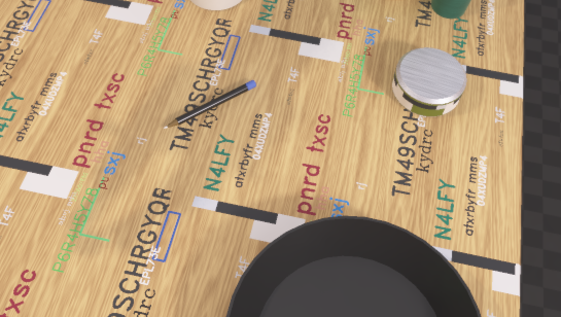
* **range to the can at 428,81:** 728 mm.
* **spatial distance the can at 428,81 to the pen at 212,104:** 257 mm.
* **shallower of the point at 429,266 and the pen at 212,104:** The point at 429,266.
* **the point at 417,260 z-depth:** 626 mm.
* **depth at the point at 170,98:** 748 mm.
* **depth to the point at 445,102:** 718 mm.
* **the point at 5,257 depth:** 644 mm.
